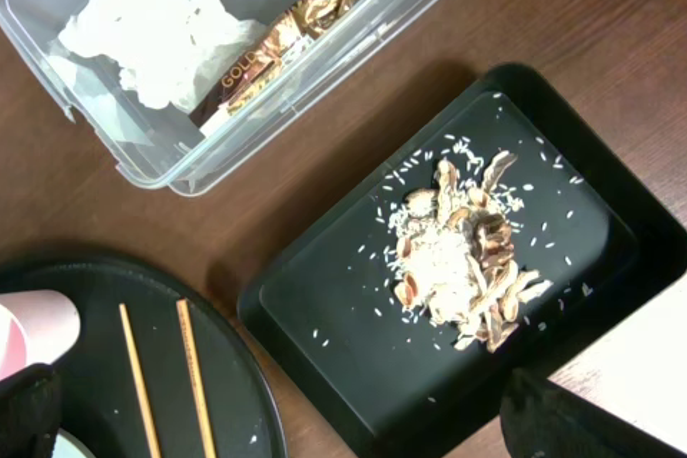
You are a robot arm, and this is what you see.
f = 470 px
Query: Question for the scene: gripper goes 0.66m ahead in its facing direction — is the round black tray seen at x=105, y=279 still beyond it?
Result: No
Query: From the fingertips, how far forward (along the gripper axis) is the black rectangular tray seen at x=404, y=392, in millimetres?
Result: Around 208mm to go.
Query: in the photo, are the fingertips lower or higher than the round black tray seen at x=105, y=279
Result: In the photo, the fingertips appear lower than the round black tray seen at x=105, y=279.
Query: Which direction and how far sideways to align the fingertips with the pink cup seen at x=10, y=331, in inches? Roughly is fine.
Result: That's 8in to the left.
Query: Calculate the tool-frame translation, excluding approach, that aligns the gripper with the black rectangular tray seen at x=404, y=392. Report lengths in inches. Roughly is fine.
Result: You'd move 4in to the right and 8in down.
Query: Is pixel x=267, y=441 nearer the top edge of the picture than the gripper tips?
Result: No.
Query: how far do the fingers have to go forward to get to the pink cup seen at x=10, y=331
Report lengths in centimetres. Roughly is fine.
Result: 21cm.
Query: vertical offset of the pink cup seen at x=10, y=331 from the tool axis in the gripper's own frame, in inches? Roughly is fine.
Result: For the arm to point straight at the pink cup seen at x=10, y=331, its up/down shift in the end effector's frame is 6in down.
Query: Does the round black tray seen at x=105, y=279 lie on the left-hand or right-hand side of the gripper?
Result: Pretty sure it's left.
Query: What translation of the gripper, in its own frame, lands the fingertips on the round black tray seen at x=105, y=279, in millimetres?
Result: You'd move 150mm to the left, 141mm down and 269mm forward.
